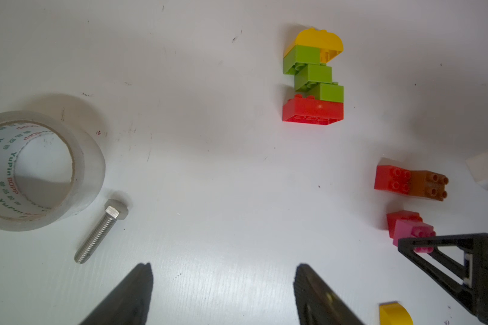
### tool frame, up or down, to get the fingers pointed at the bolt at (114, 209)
Move the gripper down.

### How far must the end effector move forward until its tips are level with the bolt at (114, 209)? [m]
0.097 m.

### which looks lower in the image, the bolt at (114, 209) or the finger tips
In the image, the finger tips appear lower than the bolt at (114, 209).

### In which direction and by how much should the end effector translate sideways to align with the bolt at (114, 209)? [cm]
That's 10.8 cm to the left.

